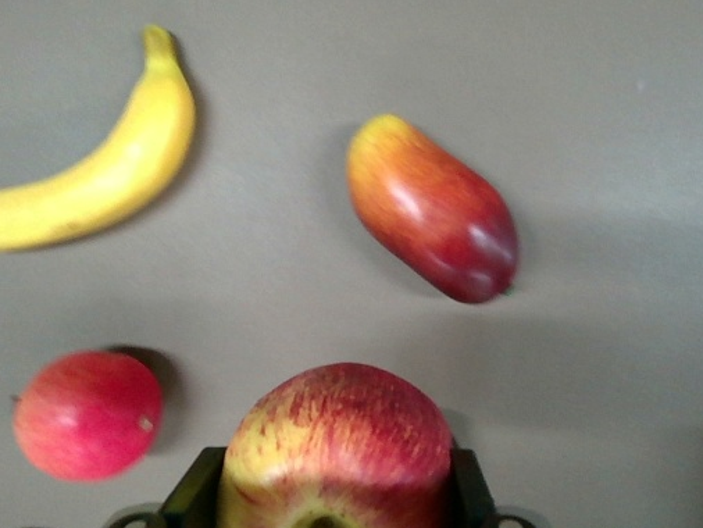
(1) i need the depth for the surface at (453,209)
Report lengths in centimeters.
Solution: about 28.1 cm
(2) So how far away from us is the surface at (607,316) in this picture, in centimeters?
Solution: about 33.6 cm
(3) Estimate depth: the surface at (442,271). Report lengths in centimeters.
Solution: about 29.1 cm
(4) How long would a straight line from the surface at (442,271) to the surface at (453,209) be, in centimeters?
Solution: about 3.4 cm
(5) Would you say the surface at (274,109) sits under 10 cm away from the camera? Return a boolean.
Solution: false
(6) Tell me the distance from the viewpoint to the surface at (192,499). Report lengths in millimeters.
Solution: about 127 mm
